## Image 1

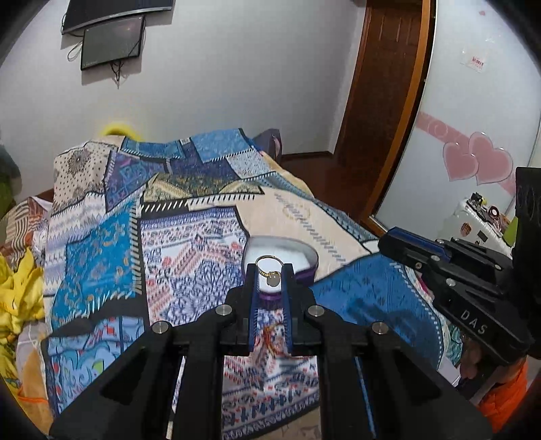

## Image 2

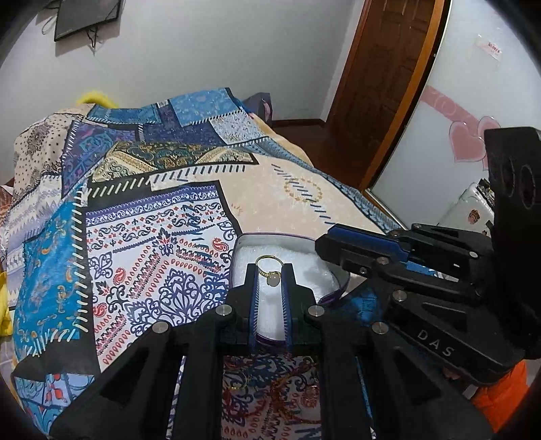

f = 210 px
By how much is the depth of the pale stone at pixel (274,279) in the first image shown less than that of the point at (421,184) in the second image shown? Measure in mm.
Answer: 768 mm
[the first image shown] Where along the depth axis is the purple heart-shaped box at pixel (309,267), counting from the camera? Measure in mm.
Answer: 244 mm
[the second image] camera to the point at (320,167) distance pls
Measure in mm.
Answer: 1535 mm
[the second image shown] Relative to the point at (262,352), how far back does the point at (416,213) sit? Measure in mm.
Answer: 844 mm
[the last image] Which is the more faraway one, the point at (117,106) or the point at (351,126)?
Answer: the point at (351,126)
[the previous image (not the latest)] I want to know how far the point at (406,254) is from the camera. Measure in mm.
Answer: 122 mm
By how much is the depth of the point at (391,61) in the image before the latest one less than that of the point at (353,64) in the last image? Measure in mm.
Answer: 217 mm
